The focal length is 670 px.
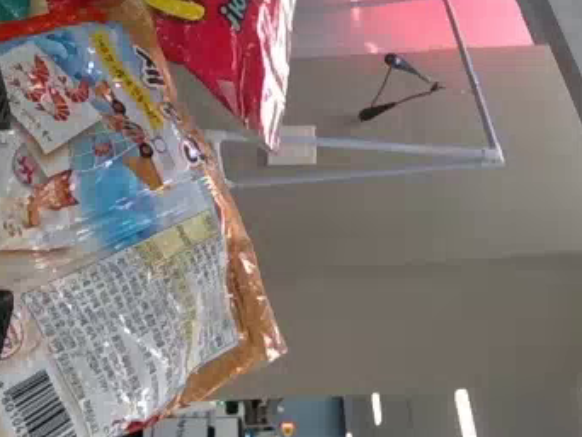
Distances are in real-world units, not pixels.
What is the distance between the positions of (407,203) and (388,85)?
14.97 inches

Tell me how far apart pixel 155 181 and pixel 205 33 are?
0.089 metres

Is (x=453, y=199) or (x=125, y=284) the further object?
(x=453, y=199)

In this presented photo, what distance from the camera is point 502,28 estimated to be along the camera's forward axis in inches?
77.34

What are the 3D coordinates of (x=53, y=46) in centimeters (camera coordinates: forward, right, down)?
(23.3, -8.5, -6.2)

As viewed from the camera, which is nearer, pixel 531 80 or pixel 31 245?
pixel 31 245

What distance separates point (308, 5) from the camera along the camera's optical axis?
179.3 centimetres

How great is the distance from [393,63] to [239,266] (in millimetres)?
1553

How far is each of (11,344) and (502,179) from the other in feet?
4.928

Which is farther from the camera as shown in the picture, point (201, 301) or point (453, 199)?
point (453, 199)

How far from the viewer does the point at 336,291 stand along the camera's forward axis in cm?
150.3

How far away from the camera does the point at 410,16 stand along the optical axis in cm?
181.3

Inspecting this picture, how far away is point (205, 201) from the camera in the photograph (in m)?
0.266

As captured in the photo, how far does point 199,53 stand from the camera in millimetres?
299

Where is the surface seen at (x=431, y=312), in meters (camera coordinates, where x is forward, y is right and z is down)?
(1.624, 0.331, 0.222)

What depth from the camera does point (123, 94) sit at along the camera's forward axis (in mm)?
246

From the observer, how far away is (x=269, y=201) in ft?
5.072

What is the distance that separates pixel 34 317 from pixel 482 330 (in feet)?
5.381

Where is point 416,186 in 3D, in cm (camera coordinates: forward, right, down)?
(156.6, 28.5, -7.5)

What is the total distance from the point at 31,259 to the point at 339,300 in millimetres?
1363

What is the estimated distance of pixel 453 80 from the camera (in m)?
1.759
